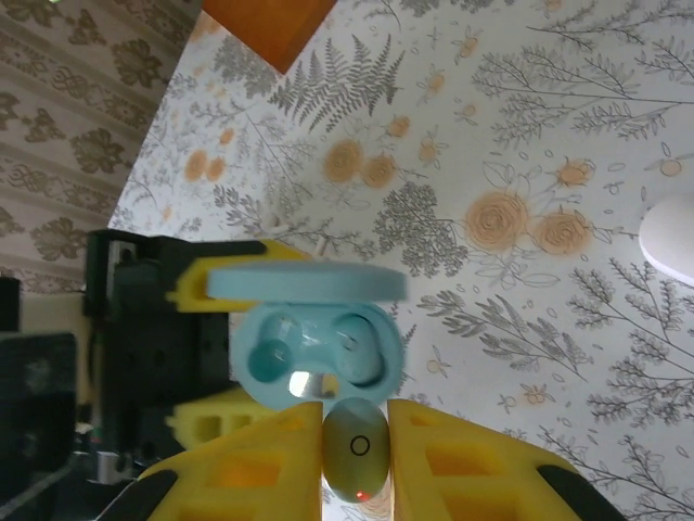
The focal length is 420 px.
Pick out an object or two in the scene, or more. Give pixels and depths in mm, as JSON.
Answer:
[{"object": "loose earbud", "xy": [355, 454], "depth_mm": 86}]

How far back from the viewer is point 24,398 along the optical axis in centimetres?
10.8

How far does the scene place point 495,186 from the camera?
0.286 m

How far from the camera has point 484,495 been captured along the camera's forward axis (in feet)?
0.191

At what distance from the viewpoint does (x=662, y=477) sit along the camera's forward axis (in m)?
0.204

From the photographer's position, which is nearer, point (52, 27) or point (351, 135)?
point (351, 135)

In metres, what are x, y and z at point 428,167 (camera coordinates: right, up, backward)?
(0.059, 0.069, -0.318)

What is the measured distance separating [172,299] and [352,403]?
9.0 centimetres

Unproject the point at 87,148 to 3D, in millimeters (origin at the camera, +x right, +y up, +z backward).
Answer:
(-379, 161, -604)

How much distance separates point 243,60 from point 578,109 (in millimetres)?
376

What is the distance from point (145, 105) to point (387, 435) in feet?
2.285

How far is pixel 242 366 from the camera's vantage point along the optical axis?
0.145m

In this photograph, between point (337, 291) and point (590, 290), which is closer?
point (337, 291)

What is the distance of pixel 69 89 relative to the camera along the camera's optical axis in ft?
1.861

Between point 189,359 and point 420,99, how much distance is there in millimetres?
263

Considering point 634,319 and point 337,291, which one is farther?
point 634,319

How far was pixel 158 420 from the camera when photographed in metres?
0.149

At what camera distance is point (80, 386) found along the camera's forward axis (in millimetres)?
157
